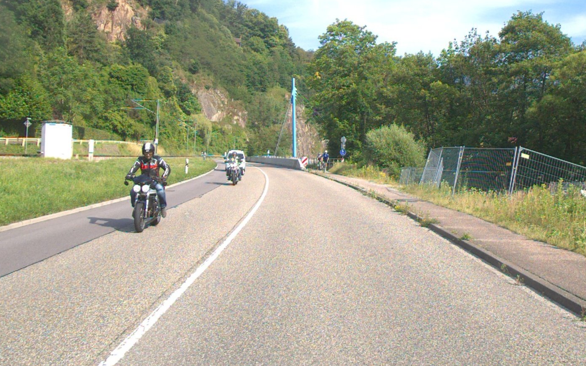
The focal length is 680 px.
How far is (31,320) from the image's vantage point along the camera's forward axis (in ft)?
21.1

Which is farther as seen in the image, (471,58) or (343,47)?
(343,47)

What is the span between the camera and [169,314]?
668cm

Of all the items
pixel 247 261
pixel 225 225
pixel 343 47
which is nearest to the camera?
pixel 247 261

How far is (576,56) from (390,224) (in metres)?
33.9

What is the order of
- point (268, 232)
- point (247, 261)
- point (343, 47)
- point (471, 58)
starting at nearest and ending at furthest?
point (247, 261)
point (268, 232)
point (471, 58)
point (343, 47)

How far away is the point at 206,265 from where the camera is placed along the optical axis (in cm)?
959

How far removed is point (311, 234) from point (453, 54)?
175 ft

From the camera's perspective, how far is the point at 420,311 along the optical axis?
6730mm

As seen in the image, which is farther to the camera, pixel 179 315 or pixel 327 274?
pixel 327 274

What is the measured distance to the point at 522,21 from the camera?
50.9 meters

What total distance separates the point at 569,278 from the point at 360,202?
14718mm

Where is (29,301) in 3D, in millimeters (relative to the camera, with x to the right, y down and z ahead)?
(-2753, 1175, 7314)

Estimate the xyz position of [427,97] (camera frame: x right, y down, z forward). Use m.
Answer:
(12.47, -7.58, 62.45)

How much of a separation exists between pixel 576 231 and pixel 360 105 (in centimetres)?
6332

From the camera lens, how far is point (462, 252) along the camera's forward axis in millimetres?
10973

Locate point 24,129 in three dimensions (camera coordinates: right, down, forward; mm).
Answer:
(-28473, -5466, 73440)

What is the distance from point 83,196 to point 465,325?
14991 millimetres

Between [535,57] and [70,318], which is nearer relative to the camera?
[70,318]

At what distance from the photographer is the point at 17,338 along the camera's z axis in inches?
233

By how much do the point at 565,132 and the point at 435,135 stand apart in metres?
14.9

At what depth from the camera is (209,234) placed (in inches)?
524

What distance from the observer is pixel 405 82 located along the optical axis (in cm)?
6783
